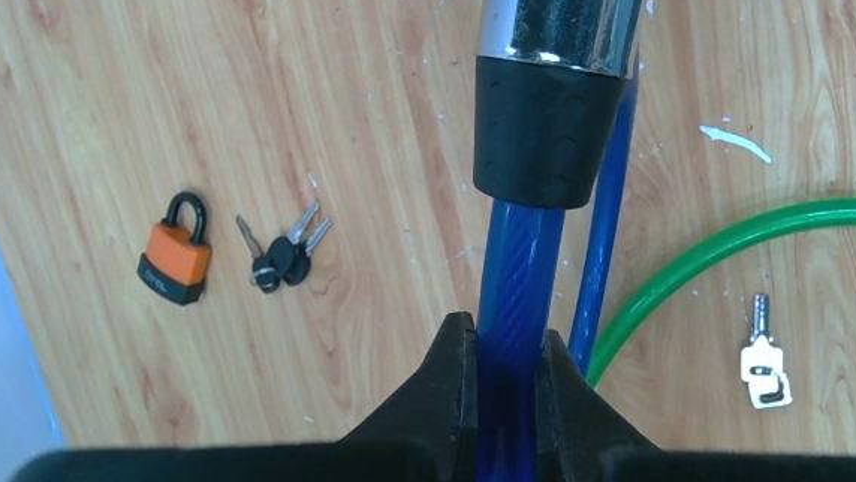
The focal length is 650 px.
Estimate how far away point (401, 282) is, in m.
0.380
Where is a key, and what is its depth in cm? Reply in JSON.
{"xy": [763, 373], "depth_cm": 30.2}
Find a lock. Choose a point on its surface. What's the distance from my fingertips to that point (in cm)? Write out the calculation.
Where the fingertips would meet: at (514, 332), depth ≈ 14.9 cm
Lock: at (177, 252), depth ≈ 42.4 cm
Forward = object depth - fingertip depth = 42.4 - 14.9 = 27.5 cm
Right of the fingertips ≈ -22.4 cm
Down from the fingertips ≈ -1.8 cm
Distance = √(forward² + right² + down²) = √(27.5² + (-22.4)² + (-1.8)²) = 35.5 cm
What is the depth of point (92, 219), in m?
0.481
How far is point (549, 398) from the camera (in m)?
0.097
